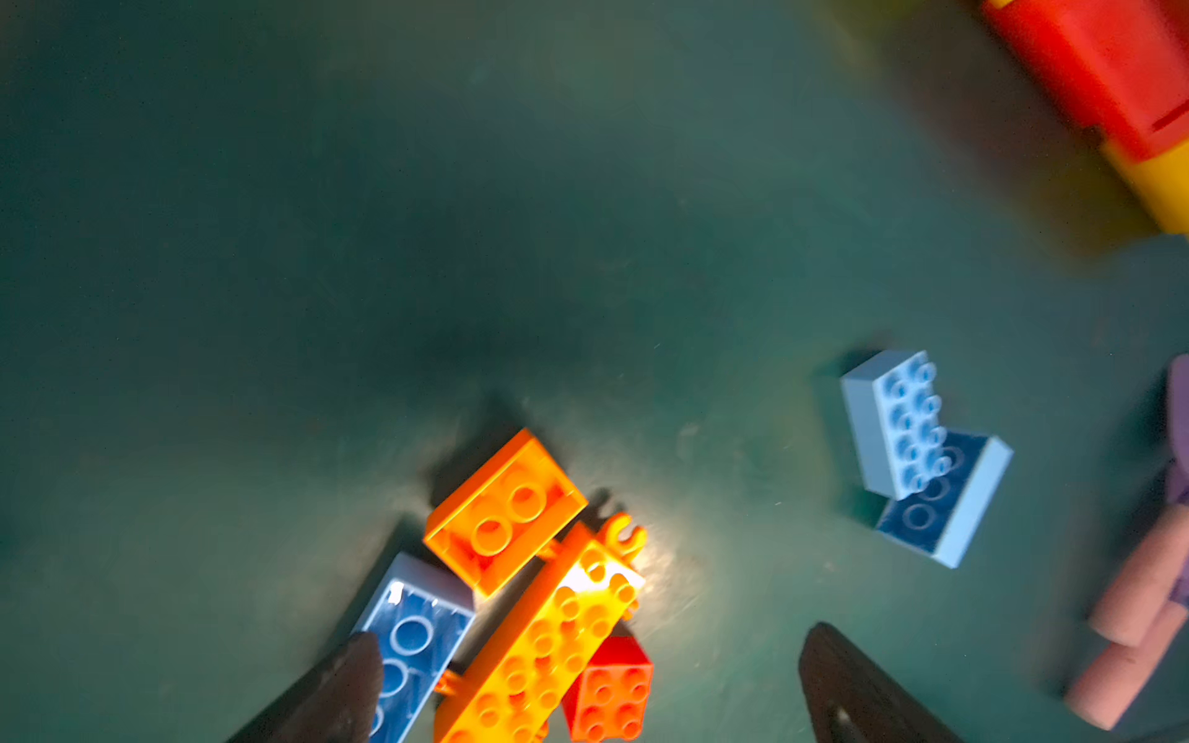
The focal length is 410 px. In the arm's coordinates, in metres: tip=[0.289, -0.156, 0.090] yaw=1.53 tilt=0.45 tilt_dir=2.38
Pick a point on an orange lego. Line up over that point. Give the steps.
Orange lego: at (509, 509)
Going straight down, the gripper lands at: (528, 534)
Gap right in the image ≈ -0.006 m
Gap up in the image ≈ 0.010 m
Image right, in the arm's axes = (cos(yaw), sin(yaw)) = (cos(1.53), sin(1.53)) = (0.041, 0.999)
Image up, in the arm's axes = (-sin(yaw), cos(yaw)) = (-0.999, 0.041)
Move = gap right × image right + gap up × image up = -0.006 × (0.041, 0.999) + 0.010 × (-0.999, 0.041) = (-0.010, -0.006) m
Goal = tip + move = (0.289, -0.156) + (-0.010, -0.006) = (0.279, -0.162) m
Length of the move = √((-0.010)² + (-0.006)²) = 0.012 m
Already lined up (within 0.02 m)? 0.012 < 0.02, so yes
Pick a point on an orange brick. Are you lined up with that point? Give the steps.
Orange brick: at (604, 703)
Going straight down, the gripper lands at: (528, 534)
Gap right in the image ≈ 0.031 m
Gap up in the image ≈ -0.074 m
Image right, in the arm's axes = (cos(yaw), sin(yaw)) = (cos(1.53), sin(1.53)) = (0.041, 0.999)
Image up, in the arm's axes = (-sin(yaw), cos(yaw)) = (-0.999, 0.041)
Move = gap right × image right + gap up × image up = 0.031 × (0.041, 0.999) + (-0.074) × (-0.999, 0.041) = (0.075, 0.028) m
Goal = tip + move = (0.289, -0.156) + (0.075, 0.028) = (0.364, -0.128) m
Length of the move = √(0.075² + 0.028²) = 0.080 m
Lined up (within 0.02 m)? 0.080 ≥ 0.02, so no
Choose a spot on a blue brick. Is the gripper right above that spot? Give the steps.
Blue brick: at (931, 522)
Going straight down, the gripper lands at: (528, 534)
Gap right in the image ≈ 0.207 m
Gap up in the image ≈ -0.019 m (measured in the arm's xy plane; from this camera angle, the point appears above the landing spot)
Image right, in the arm's axes = (cos(yaw), sin(yaw)) = (cos(1.53), sin(1.53)) = (0.041, 0.999)
Image up, in the arm's axes = (-sin(yaw), cos(yaw)) = (-0.999, 0.041)
Move = gap right × image right + gap up × image up = 0.207 × (0.041, 0.999) + (-0.019) × (-0.999, 0.041) = (0.027, 0.206) m
Goal = tip + move = (0.289, -0.156) + (0.027, 0.206) = (0.316, 0.050) m
Length of the move = √(0.027² + 0.206²) = 0.208 m
Lined up (within 0.02 m)? 0.208 ≥ 0.02, so no
